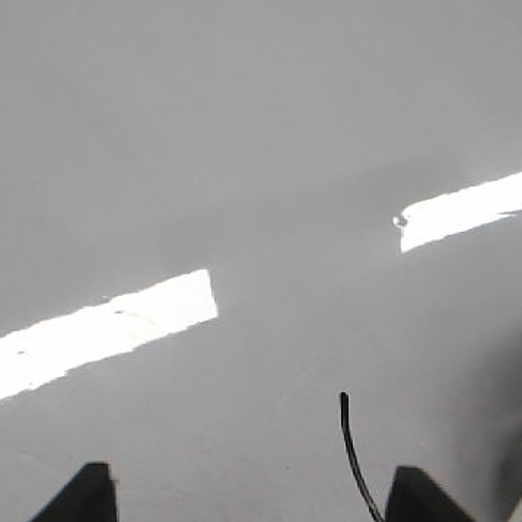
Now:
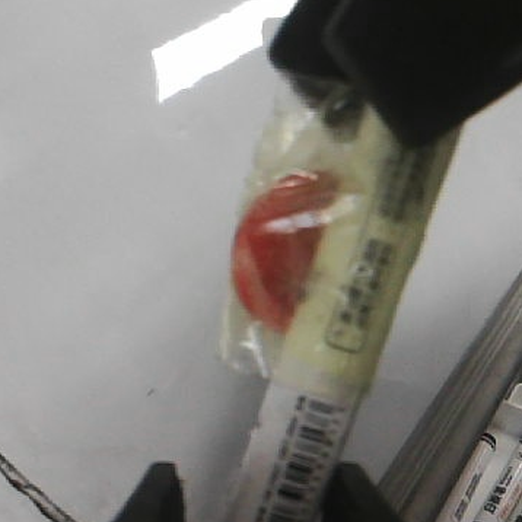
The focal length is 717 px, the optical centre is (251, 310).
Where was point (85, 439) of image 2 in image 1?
out of view
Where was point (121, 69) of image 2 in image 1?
[487, 290]
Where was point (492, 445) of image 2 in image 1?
out of view
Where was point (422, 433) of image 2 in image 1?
out of view
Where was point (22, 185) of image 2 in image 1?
[419, 365]
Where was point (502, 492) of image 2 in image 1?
out of view
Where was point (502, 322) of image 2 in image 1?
out of view
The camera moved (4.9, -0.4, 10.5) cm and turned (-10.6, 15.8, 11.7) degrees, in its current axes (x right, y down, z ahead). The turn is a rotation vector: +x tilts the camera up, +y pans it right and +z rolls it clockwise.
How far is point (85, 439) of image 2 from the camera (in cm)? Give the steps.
Match in image 1: out of view, so can't triangulate
Estimated depth ≈ 18.5 cm
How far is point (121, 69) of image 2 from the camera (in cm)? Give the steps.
Match in image 1: (487, 290)
Lens distortion: small
Without the rotation = (487, 290) rotated by (10.6, -15.8, -11.7) degrees = (263, 132)
Shift in x = 263 - 121 = 142 px
Pixels from centre = 263 - 251 = 12 px
Depth = (focal length * move right - pixels from centre * move ahead) / shift = (717 * 4.9 - 12 * 10.5) / 142 = (3513.3 - 126) / 142 = 3387.3 / 142 = 23.9 cm
